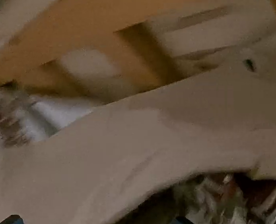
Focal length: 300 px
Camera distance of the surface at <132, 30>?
27.1cm
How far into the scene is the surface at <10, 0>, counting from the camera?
30.7cm
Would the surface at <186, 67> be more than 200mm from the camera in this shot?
Yes
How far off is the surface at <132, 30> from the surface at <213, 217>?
19.3cm
